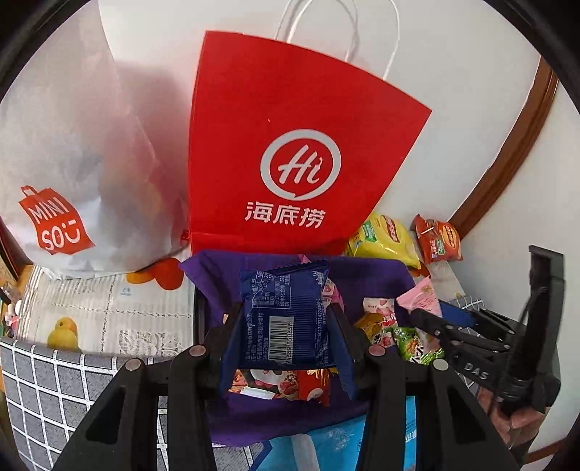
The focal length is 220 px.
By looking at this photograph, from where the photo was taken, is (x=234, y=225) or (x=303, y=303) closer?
(x=303, y=303)

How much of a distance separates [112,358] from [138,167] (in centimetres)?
19.8

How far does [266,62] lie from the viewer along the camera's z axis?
0.125m

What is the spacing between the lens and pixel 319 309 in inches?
4.30

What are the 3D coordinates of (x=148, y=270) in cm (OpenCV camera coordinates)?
(-18.1, 2.4, 25.4)

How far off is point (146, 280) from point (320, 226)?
0.775ft

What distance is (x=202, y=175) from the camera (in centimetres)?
19.9

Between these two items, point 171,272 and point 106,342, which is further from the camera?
point 171,272

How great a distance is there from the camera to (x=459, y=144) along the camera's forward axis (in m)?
0.329

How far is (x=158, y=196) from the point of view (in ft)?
0.713

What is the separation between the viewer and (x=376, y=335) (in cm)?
22.3

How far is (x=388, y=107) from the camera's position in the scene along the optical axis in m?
0.165

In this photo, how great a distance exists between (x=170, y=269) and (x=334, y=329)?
245 mm

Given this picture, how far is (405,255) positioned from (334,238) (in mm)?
181

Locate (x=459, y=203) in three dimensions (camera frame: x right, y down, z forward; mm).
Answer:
(503, -141, 495)

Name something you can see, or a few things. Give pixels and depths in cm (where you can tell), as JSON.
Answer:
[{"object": "dark blue snack packet", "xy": [286, 312], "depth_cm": 10.8}, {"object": "red paper bag", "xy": [290, 145], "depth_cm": 19.3}, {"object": "purple-lined basket", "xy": [366, 275], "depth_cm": 33.6}, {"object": "light blue packet", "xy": [326, 442]}, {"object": "white miniso plastic bag", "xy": [69, 163]}]

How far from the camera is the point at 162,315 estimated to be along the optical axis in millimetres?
225
